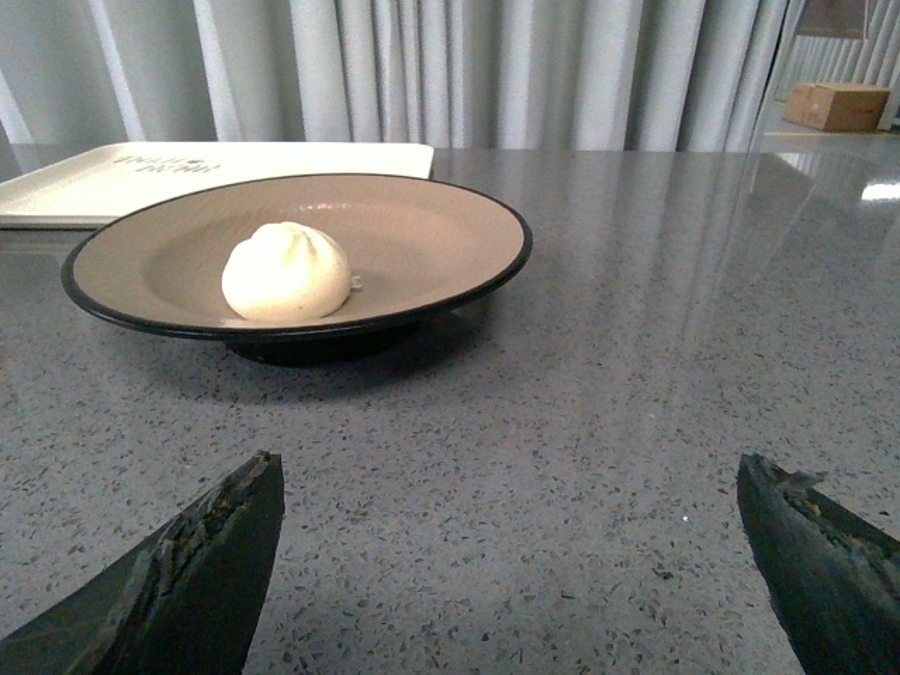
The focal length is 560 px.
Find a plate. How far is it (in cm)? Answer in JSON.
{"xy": [429, 245], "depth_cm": 32.3}
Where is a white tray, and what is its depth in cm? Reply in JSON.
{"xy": [110, 182], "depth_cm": 57.8}
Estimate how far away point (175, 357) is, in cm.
27.3
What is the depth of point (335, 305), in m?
0.253
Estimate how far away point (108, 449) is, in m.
0.215
